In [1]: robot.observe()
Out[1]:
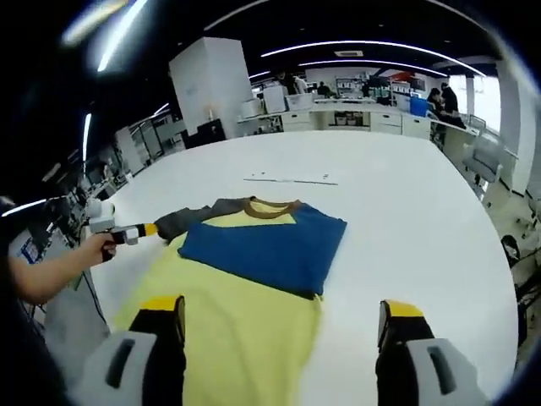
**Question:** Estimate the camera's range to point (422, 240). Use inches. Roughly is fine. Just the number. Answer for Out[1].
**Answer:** 9

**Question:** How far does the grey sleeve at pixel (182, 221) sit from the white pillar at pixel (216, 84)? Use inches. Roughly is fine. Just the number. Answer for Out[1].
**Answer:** 106

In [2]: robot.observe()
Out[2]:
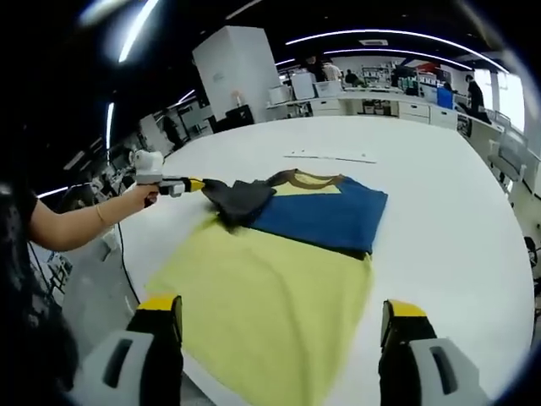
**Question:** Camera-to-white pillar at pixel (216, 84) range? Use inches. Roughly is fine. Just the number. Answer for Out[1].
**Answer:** 80

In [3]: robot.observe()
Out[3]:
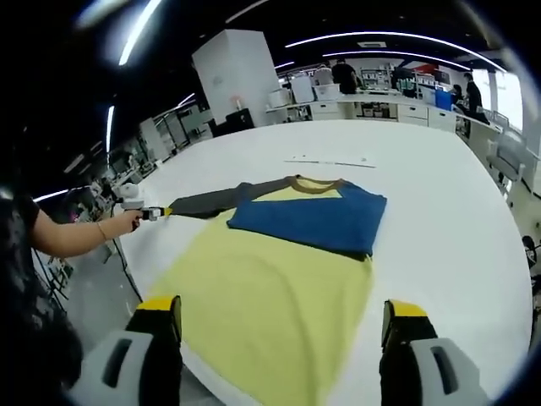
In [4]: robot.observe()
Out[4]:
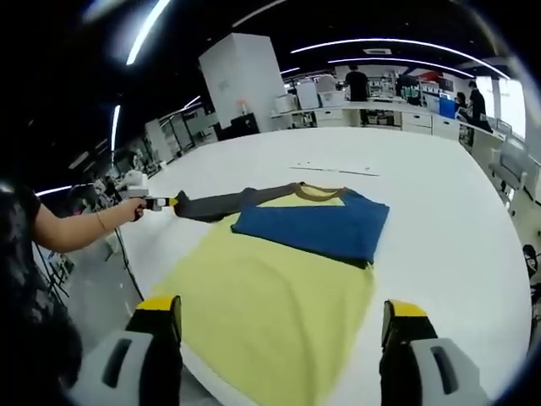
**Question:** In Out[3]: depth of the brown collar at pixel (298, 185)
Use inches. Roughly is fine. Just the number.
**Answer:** 17

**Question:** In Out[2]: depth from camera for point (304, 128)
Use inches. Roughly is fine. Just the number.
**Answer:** 30

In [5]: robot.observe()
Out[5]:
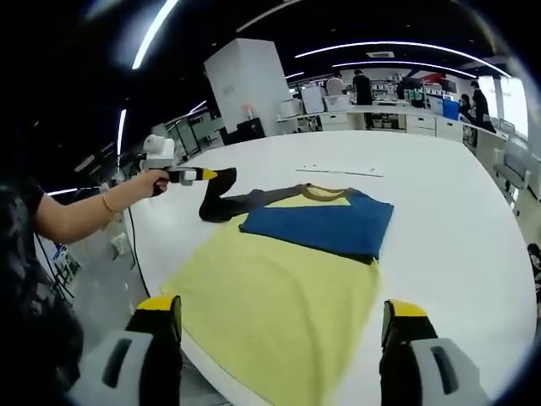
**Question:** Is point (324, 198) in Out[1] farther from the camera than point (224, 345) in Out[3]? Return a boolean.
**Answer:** True

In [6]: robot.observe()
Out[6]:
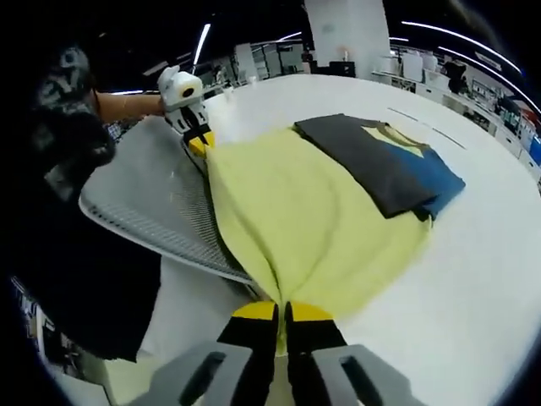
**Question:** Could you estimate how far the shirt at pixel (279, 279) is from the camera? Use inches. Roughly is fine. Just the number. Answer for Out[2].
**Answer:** 9

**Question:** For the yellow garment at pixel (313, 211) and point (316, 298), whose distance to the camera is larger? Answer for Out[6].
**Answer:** yellow garment at pixel (313, 211)

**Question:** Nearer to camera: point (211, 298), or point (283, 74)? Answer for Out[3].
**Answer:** point (211, 298)

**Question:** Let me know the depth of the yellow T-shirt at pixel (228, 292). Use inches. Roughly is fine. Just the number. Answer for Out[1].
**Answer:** 10

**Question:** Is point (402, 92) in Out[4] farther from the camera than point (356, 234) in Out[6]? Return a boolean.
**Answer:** True

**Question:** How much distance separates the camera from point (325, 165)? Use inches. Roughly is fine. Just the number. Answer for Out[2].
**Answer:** 18

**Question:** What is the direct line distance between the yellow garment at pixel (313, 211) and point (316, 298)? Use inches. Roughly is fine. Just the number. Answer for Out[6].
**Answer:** 4

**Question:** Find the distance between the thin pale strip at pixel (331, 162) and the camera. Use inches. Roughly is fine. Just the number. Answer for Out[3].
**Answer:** 19

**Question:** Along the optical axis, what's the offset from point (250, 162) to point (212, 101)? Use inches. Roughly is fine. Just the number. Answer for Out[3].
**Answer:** 72

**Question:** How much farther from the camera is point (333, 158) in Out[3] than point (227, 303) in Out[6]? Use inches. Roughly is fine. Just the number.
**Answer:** 14

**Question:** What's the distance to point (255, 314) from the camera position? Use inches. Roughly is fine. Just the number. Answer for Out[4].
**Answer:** 9

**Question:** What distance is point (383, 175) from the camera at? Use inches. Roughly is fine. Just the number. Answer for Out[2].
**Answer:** 14

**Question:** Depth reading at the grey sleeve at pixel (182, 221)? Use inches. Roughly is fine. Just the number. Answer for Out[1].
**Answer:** 16

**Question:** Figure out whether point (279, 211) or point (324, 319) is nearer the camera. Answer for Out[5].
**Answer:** point (324, 319)

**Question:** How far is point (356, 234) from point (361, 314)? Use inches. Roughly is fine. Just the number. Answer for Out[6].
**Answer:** 3

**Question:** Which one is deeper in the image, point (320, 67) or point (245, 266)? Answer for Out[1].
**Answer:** point (320, 67)

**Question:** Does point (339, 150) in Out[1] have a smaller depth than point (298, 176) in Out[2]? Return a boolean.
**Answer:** False

